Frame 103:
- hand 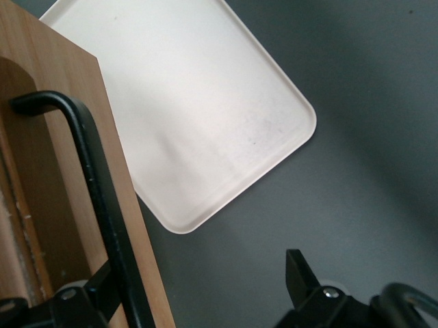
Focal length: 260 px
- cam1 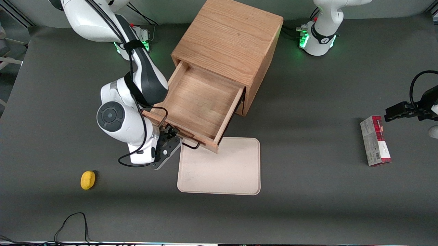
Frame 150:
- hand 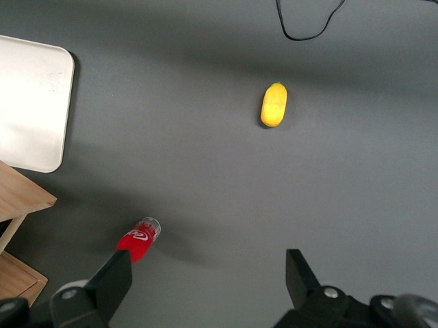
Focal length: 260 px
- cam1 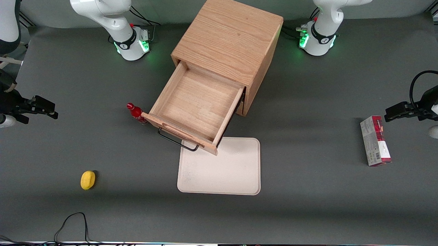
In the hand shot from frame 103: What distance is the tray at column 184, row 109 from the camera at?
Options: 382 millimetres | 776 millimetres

382 millimetres

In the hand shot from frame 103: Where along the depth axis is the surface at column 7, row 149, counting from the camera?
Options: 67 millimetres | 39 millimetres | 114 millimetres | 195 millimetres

114 millimetres

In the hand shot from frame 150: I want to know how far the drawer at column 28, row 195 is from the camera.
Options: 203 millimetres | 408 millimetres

408 millimetres

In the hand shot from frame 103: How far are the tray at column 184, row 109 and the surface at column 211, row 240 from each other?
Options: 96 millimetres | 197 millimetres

197 millimetres

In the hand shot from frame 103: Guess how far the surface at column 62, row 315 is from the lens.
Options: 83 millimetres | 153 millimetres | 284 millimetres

83 millimetres

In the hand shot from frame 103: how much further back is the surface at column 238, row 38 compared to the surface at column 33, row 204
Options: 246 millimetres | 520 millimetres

246 millimetres

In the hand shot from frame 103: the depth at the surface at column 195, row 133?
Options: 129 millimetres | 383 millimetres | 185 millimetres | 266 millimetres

383 millimetres

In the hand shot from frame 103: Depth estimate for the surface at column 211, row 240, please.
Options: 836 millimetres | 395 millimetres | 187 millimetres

395 millimetres

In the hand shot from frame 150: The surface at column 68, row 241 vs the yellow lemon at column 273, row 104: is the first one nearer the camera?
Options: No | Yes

No

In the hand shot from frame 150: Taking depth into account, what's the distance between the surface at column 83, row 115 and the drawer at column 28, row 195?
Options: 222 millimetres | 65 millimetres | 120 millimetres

222 millimetres

